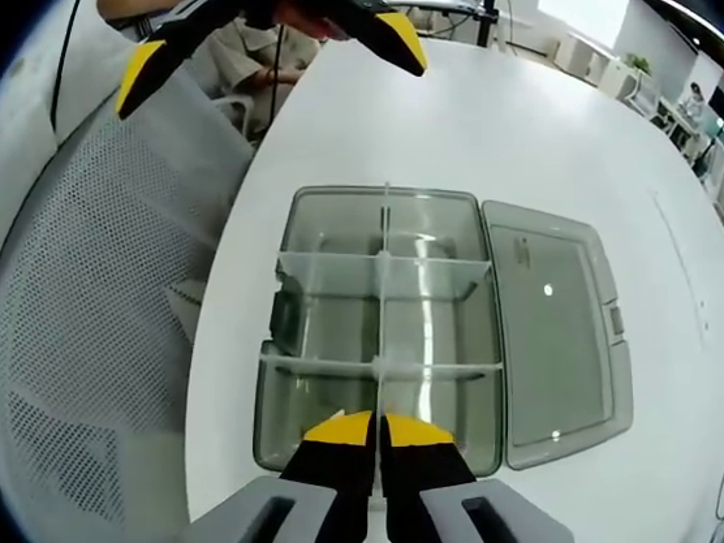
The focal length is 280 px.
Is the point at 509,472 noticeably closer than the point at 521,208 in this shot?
Yes

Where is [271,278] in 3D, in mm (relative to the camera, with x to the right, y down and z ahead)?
(-65, 4, 190)

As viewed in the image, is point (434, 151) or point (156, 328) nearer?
point (156, 328)

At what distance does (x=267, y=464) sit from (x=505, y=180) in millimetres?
283

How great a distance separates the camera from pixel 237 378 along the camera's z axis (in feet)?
0.516

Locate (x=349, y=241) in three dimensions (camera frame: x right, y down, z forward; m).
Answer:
(-0.009, -0.021, 0.196)

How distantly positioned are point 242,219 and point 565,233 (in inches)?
10.28

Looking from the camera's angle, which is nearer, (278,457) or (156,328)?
(278,457)

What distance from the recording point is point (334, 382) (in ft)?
0.505

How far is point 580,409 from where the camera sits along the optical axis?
112mm

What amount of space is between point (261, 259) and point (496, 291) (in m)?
0.162

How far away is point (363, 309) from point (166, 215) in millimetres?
183

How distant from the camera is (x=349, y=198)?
0.549 feet

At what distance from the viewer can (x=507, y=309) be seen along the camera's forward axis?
0.466 ft

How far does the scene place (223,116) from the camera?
0.226 metres

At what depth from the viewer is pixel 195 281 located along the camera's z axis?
0.210 m

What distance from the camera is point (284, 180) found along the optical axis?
23.7 centimetres

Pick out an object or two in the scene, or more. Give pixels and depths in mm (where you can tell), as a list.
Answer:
- short clear divider [380,305]
- tray [275,417]: 123 mm
